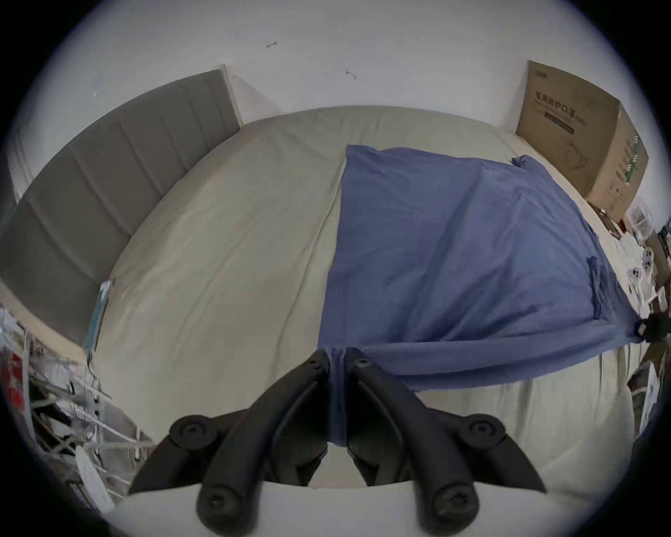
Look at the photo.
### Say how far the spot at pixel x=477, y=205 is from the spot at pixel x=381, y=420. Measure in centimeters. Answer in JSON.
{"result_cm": 31.5}

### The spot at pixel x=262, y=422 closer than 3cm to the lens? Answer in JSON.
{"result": false}

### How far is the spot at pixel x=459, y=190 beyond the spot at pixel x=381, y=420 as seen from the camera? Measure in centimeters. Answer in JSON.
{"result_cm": 21.1}

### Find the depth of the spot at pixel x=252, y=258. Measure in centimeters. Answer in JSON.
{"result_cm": 23.8}

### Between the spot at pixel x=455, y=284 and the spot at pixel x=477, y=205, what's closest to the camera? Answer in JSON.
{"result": "spot at pixel x=455, y=284"}

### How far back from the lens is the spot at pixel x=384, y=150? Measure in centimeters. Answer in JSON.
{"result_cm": 37.2}

